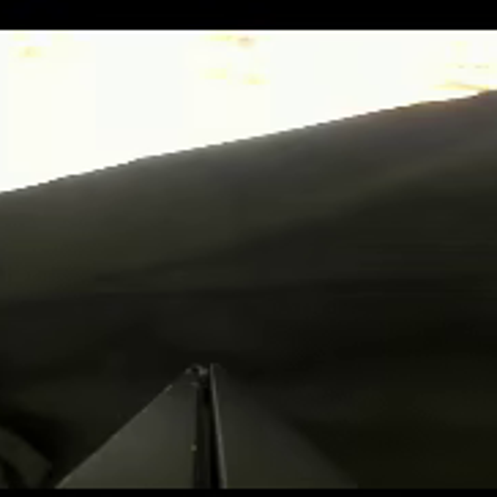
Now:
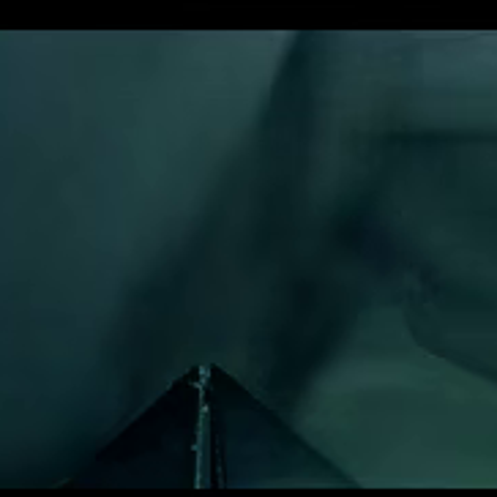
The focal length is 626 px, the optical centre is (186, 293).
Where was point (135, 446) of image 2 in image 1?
on the gripper
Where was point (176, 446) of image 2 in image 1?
on the gripper
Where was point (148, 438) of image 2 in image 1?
on the gripper
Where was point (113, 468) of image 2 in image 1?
on the gripper
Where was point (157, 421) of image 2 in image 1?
on the gripper
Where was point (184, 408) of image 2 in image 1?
on the gripper
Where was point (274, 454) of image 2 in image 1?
on the gripper
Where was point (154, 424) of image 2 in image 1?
on the gripper
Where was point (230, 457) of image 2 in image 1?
on the gripper
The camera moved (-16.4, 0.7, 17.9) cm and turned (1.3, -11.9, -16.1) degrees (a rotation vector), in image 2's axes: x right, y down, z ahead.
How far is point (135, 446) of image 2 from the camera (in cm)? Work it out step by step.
In image 1: it moves with the camera, so can't triangulate
Estimated depth ≈ 11.6 cm
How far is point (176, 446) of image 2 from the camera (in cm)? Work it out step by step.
In image 1: it moves with the camera, so can't triangulate
Estimated depth ≈ 11.8 cm
